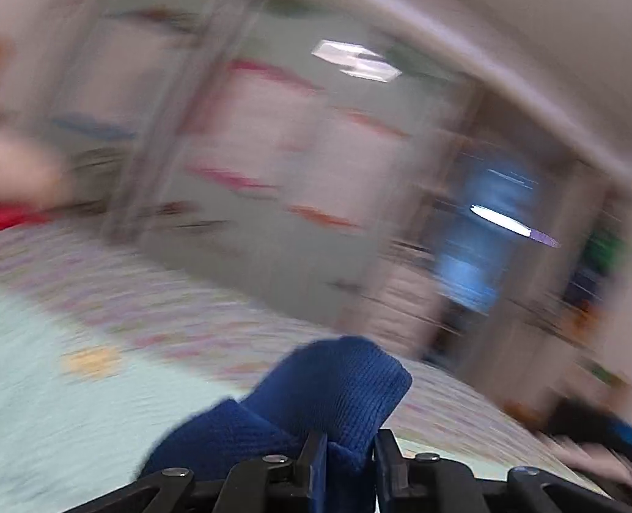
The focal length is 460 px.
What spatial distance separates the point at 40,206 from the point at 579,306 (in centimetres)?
297.6

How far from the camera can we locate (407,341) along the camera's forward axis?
2.533 m

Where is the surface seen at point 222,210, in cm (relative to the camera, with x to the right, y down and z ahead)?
(-47.7, -24.2, 228.9)

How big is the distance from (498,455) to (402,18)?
226.7 centimetres

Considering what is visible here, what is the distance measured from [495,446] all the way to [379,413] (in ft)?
3.411

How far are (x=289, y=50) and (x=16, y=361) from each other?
212.4cm

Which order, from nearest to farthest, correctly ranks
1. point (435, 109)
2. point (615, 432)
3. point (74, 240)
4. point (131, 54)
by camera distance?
point (74, 240) < point (615, 432) < point (131, 54) < point (435, 109)

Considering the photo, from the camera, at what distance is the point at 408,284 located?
2505mm

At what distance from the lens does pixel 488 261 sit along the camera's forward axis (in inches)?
139.28

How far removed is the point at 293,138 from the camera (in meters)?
2.306

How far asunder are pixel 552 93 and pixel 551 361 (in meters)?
1.755

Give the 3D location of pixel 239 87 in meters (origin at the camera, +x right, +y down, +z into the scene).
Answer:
(-0.394, -0.875, 2.208)

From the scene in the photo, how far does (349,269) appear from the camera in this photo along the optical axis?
248.1cm

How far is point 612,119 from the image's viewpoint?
2.604 metres

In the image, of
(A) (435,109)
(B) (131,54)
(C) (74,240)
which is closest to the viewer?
(C) (74,240)

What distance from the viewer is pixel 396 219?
98.47 inches

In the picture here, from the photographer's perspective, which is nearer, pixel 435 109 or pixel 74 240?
pixel 74 240

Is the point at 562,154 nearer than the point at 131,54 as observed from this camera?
No

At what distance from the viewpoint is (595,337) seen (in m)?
2.400

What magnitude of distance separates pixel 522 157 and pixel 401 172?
1395 mm

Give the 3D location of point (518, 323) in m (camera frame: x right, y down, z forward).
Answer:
(1.296, 0.403, 2.699)

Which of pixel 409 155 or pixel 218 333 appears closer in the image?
pixel 218 333

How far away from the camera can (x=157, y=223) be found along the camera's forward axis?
7.340 ft
